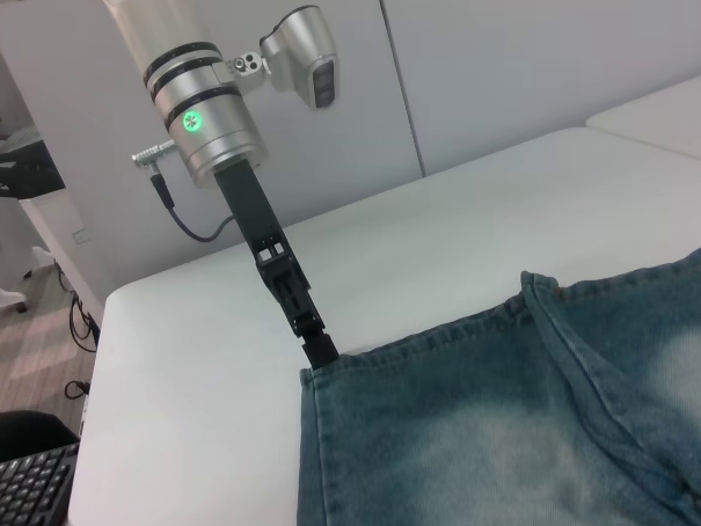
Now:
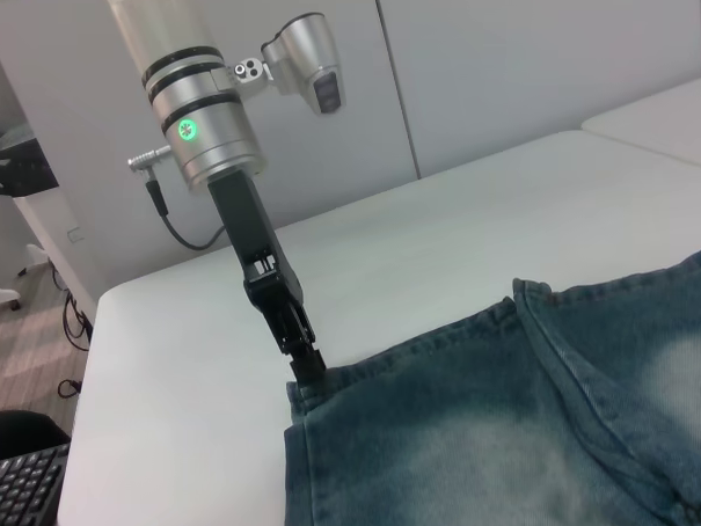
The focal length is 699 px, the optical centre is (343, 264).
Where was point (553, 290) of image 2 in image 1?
[559, 285]
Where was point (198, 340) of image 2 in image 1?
[207, 337]
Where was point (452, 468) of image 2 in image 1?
[462, 461]
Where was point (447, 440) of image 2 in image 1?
[457, 434]
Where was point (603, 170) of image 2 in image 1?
[608, 166]
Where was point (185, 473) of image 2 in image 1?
[197, 468]
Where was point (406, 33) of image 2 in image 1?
[410, 31]
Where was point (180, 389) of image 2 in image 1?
[190, 386]
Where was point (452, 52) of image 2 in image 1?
[456, 50]
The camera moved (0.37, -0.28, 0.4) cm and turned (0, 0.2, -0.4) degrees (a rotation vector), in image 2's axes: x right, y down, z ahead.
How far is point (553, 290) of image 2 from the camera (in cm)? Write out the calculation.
Match in image 1: (559, 285)
Lens distortion: small
Without the rotation = (559, 285) rotated by (0, -0.2, 0.4) degrees = (556, 286)
Parallax in y = 286 - 290 = -4 px, too small to triangulate
Depth ≈ 53.2 cm
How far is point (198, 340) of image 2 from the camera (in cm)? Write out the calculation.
Match in image 1: (207, 337)
Lens distortion: small
Without the rotation = (207, 337) rotated by (0, -0.2, 0.4) degrees = (204, 336)
Parallax in x = 204 - 198 = 6 px, too small to triangulate
Depth ≈ 63.0 cm
